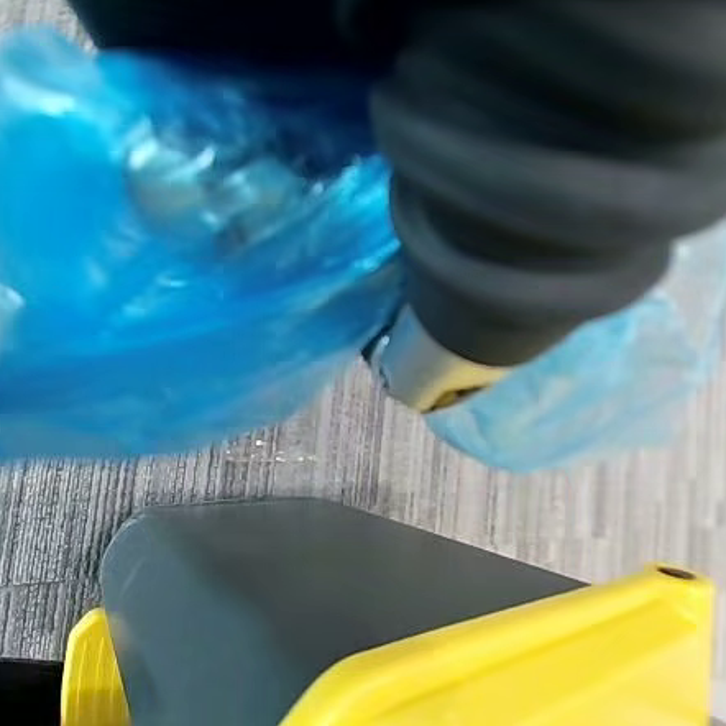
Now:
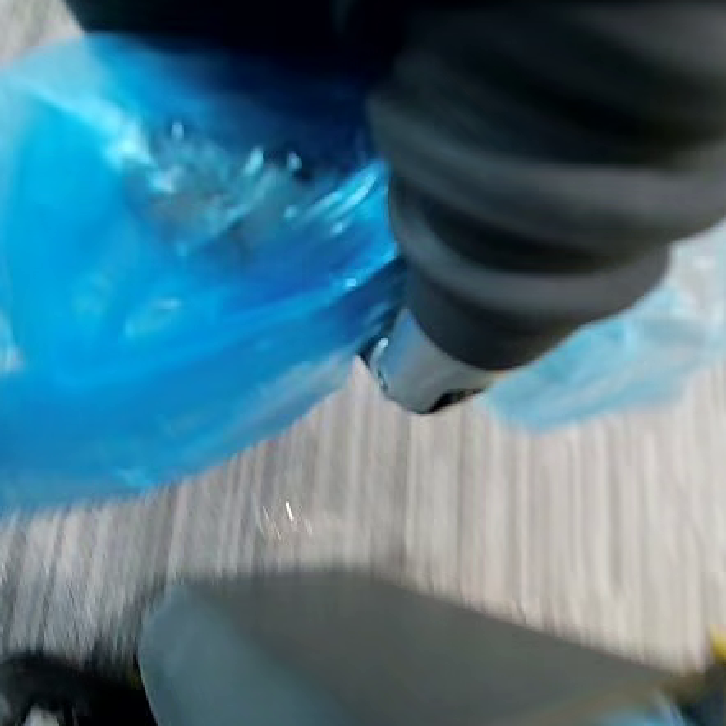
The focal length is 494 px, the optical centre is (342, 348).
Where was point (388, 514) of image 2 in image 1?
[362, 448]
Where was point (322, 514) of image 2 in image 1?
[293, 445]
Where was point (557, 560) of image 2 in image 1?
[537, 501]
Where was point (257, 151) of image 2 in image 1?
moved
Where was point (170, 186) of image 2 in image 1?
moved
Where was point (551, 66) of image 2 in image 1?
on the gripper
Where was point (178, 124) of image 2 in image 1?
moved
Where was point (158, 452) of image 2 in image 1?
moved
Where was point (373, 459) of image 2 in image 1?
[348, 393]
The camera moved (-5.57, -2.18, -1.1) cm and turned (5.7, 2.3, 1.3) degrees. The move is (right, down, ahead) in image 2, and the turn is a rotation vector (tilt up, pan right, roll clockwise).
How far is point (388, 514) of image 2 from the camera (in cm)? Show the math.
In image 1: (362, 448)
Lens distortion: small
Corrected for the turn = (362, 448) rotated by (-5.7, -2.3, -1.3) degrees = (345, 500)
Shift in x = 345 − 388 = -43 px
Pixels from centre = 345 − 342 = 3 px
Depth = (focal length × move right − pixels from centre × move ahead) ÷ shift = (494 × (-5.57) − 3 × (-1.1)) ÷ (-43) = (-2751.58 − (-3.3)) ÷ (-43) = -2748.28 ÷ (-43) = 63.9 cm
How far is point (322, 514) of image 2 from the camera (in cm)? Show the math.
In image 1: (293, 445)
Lens distortion: small
Corrected for the turn = (293, 445) rotated by (-5.7, -2.3, -1.3) degrees = (274, 499)
Shift in x = 274 − 322 = -48 px
Pixels from centre = 274 − 342 = -68 px
Depth = (focal length × move right − pixels from centre × move ahead) ÷ shift = (494 × (-5.57) − (-68) × (-1.1)) ÷ (-48) = (-2751.58 − 74.8) ÷ (-48) = -2826.38 ÷ (-48) = 58.9 cm
